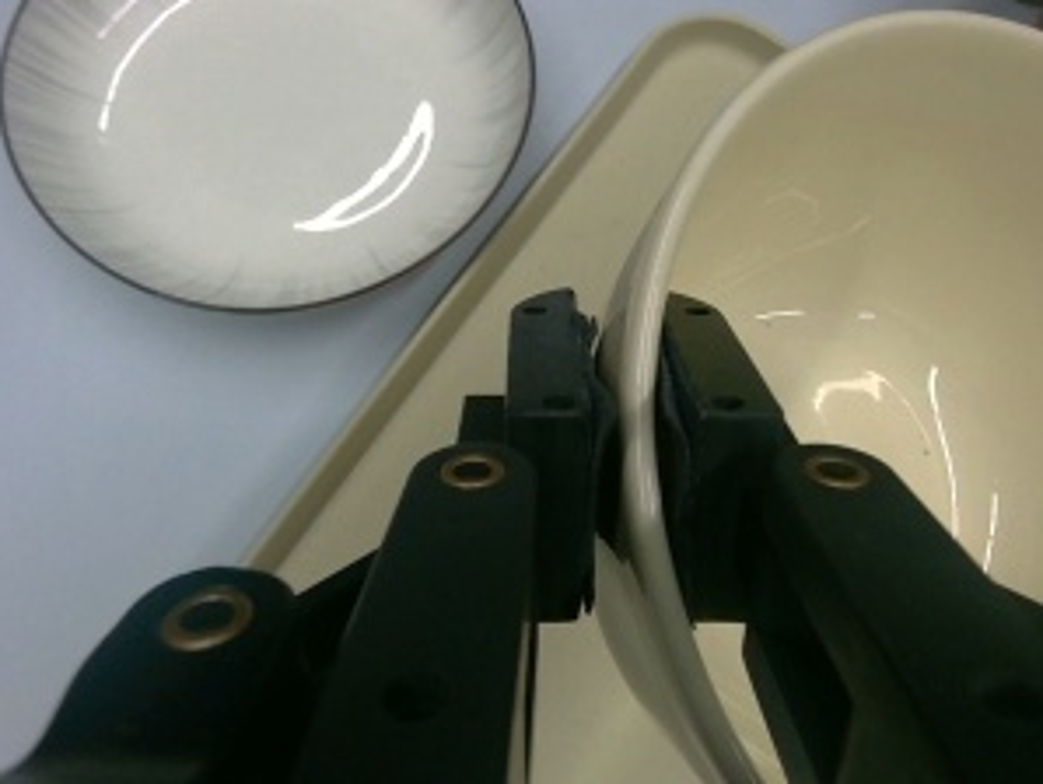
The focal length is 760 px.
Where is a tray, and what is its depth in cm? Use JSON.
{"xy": [610, 768], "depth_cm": 23.7}
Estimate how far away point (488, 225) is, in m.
0.285
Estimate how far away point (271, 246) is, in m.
0.270
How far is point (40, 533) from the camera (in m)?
0.246
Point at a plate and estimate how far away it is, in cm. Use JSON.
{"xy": [264, 120], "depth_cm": 28.7}
